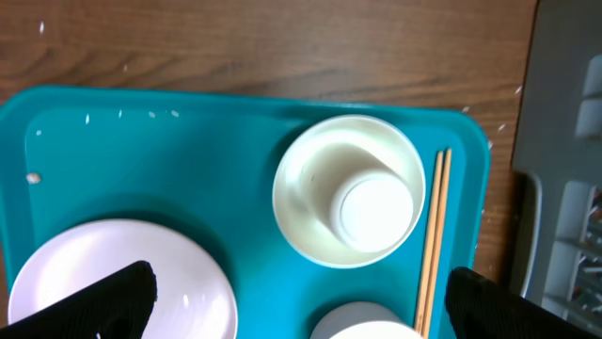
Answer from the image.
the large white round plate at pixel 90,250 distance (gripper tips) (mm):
248
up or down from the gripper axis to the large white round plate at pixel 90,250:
down
